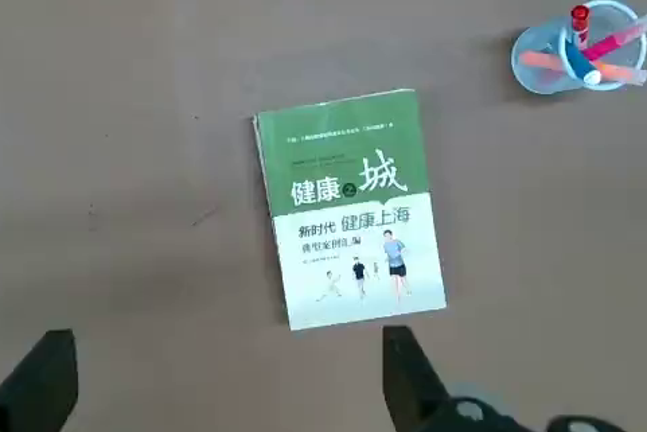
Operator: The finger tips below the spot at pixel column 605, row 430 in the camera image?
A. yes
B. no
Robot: B. no
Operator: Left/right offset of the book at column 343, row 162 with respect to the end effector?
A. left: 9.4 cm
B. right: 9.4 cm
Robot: B. right: 9.4 cm
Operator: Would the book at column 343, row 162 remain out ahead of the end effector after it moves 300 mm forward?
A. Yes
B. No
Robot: A. Yes
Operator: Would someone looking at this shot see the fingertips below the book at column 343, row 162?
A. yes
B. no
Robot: A. yes
